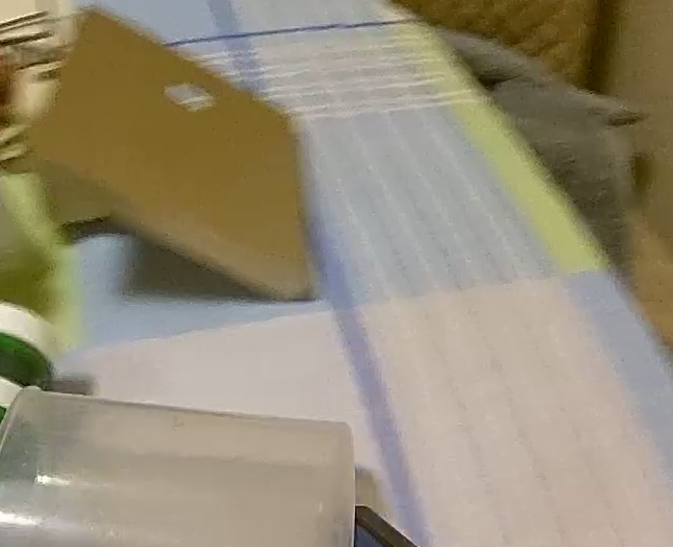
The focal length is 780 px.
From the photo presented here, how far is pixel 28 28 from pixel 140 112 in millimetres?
163

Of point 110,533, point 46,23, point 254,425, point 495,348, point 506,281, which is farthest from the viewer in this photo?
point 46,23

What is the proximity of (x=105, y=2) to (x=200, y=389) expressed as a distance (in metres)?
0.26

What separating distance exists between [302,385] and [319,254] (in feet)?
0.17

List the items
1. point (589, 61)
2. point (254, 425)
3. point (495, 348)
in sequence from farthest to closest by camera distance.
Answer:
point (589, 61)
point (495, 348)
point (254, 425)

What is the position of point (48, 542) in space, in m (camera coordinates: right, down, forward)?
(-0.047, 0.045, 0.118)

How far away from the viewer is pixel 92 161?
20.8cm

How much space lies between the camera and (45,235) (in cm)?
24.9

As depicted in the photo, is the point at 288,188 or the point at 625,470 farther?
the point at 288,188

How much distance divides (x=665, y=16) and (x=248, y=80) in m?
0.68

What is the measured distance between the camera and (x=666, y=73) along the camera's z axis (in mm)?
835

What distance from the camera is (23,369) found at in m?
0.17

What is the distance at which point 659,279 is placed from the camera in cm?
71.5

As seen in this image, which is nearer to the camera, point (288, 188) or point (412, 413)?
point (412, 413)

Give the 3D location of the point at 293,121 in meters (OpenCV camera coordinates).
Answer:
(-0.015, -0.057, 0.291)

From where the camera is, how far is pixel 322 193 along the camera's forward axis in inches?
10.67

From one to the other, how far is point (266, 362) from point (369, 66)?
171 mm

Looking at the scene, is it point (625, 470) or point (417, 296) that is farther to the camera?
point (417, 296)

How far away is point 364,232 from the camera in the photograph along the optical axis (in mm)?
258

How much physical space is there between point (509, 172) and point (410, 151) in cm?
3.8

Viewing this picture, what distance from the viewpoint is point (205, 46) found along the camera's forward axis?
1.127 ft

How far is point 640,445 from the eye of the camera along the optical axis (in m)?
0.20

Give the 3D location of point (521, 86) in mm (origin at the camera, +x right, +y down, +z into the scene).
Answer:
(191, -187, 761)
